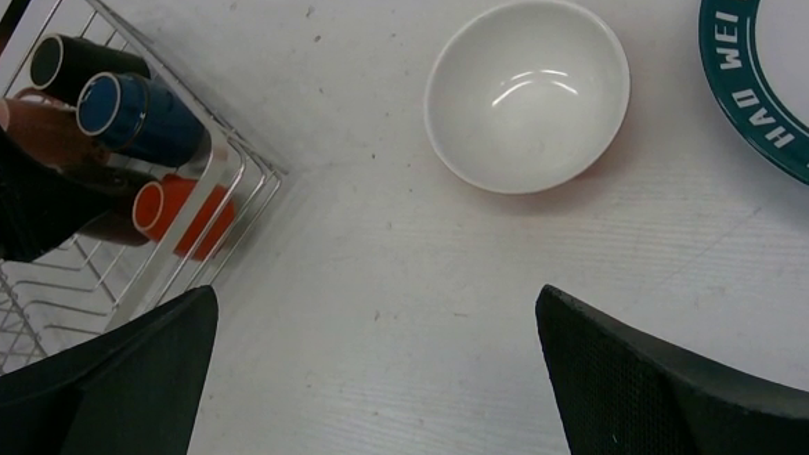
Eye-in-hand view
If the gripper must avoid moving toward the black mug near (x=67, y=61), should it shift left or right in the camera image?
right

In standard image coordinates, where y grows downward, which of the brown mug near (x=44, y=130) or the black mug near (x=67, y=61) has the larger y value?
the brown mug

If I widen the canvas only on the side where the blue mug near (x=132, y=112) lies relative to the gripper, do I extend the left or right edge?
left

